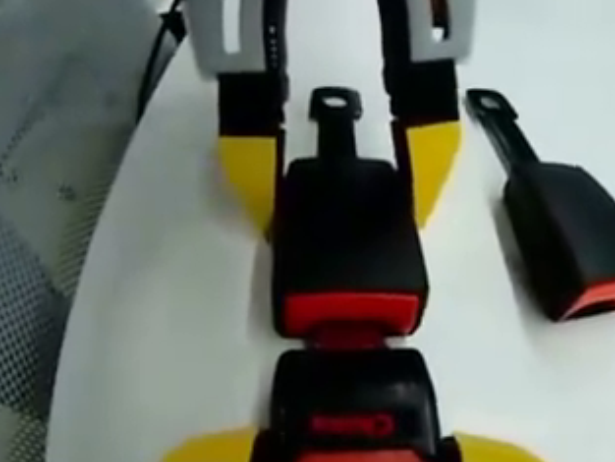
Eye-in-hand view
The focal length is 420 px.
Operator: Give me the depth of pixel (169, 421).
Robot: 4.9 in.
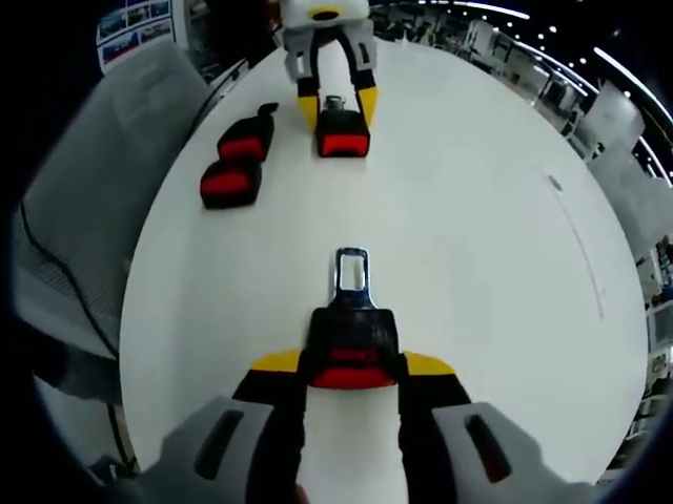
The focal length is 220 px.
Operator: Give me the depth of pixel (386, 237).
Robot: 6.6 in.
